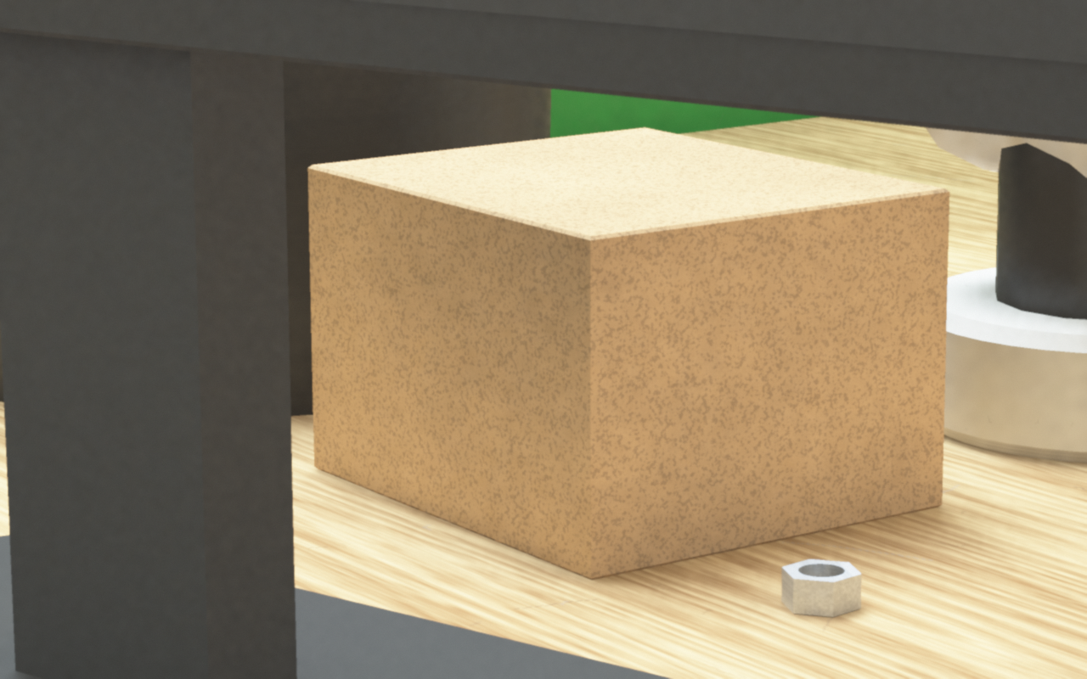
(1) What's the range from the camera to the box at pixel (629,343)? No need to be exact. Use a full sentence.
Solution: The scene depth at the box at pixel (629,343) is 723 millimeters.
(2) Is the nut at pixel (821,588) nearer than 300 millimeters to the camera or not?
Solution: Nope.
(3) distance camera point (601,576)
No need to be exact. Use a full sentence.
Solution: Measured from the camera, point (601,576) is 731 millimeters away.
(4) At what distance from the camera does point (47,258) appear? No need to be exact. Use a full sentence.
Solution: Looking through the camera, point (47,258) is about 609 millimeters away.
